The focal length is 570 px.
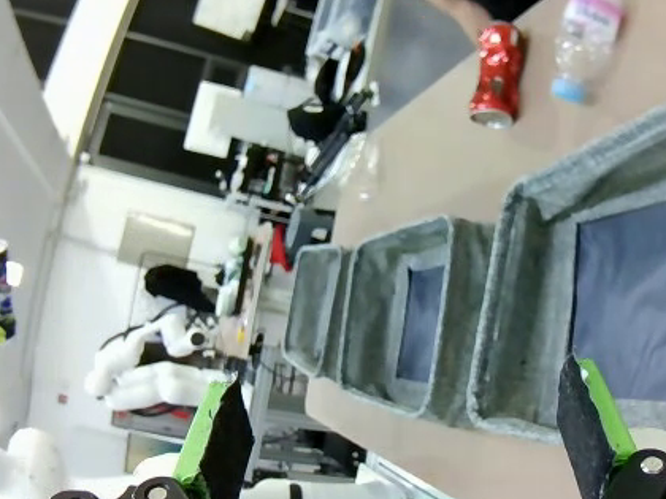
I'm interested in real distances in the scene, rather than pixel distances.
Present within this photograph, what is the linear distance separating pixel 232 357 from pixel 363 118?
4.043 feet

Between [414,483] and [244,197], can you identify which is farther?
[244,197]

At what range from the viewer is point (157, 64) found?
4844 millimetres

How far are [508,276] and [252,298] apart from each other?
84.40 inches

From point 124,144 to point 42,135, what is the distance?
90.9cm

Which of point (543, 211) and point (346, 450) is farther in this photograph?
point (346, 450)

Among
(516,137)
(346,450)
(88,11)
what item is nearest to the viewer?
(516,137)

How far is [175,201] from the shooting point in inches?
208.86

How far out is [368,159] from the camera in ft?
3.778

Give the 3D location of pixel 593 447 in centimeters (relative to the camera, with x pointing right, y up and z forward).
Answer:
(5.3, -4.2, 10.8)

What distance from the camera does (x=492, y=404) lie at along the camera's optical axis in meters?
0.478

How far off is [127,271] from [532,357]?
16.875ft

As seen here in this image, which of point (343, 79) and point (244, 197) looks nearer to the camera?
point (343, 79)

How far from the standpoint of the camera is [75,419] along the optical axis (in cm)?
500.5

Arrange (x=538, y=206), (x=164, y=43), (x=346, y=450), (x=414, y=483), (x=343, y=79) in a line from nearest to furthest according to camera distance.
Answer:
(x=538, y=206), (x=414, y=483), (x=343, y=79), (x=346, y=450), (x=164, y=43)

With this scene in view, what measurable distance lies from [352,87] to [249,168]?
3384 millimetres

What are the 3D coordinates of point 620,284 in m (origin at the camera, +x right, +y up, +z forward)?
(0.232, -0.030, 0.430)

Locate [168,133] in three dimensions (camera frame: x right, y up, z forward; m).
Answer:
(-1.487, 1.027, 5.026)

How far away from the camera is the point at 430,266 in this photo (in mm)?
775

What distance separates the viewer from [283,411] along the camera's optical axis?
2567mm

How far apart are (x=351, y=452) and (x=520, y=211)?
252.7 centimetres

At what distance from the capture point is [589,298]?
0.463 m

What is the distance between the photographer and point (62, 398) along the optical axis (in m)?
4.994
